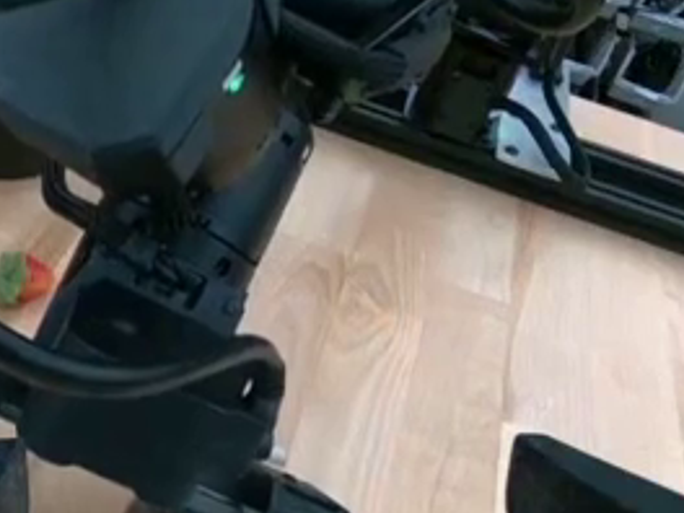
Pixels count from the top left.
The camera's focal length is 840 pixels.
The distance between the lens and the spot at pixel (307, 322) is 42.9 centimetres.
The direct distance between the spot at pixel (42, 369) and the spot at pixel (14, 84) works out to 5.7 centimetres.
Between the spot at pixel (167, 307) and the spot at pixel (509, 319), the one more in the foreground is the spot at pixel (167, 307).
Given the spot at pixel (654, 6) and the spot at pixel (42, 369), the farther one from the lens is the spot at pixel (654, 6).
